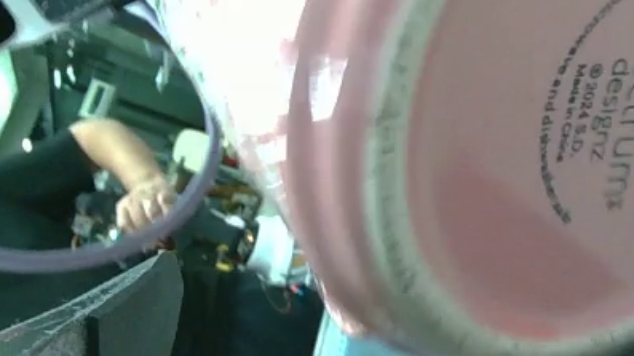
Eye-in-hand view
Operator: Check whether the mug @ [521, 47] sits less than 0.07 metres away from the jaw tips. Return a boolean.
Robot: False
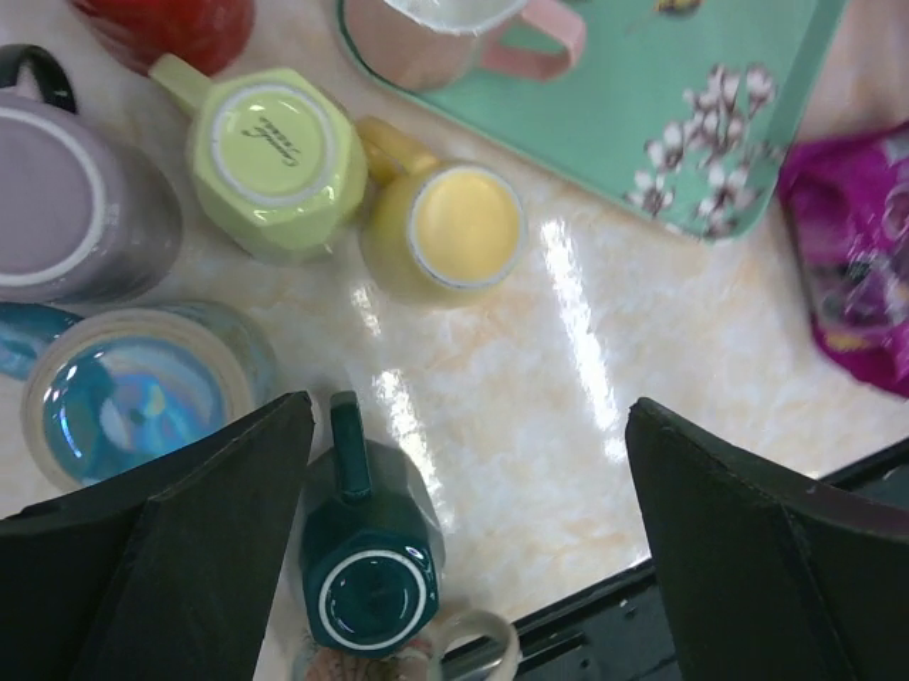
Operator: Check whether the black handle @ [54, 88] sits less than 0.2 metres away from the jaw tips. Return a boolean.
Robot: False
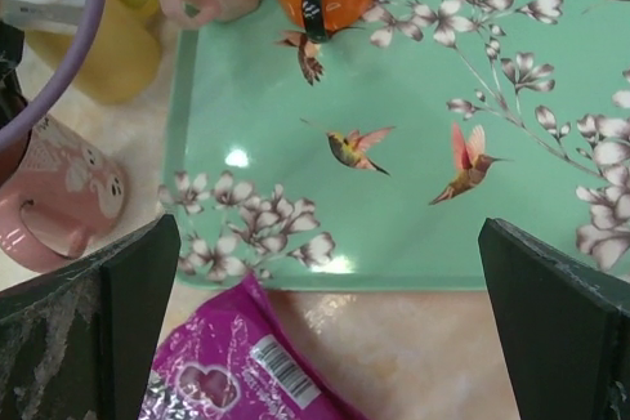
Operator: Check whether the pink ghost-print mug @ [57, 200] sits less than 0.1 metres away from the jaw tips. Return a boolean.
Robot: False
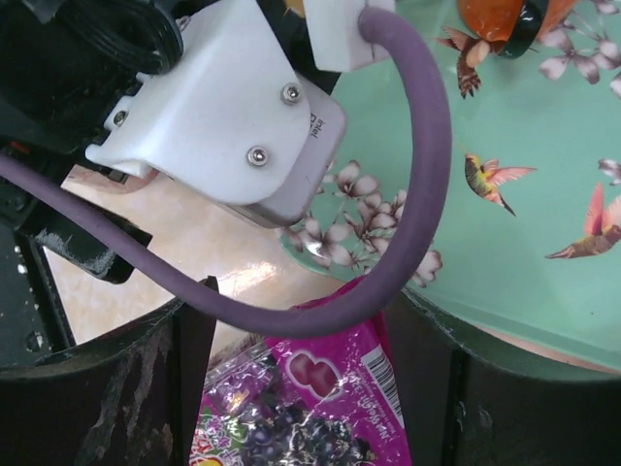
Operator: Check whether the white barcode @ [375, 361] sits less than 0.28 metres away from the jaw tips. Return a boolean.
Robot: True
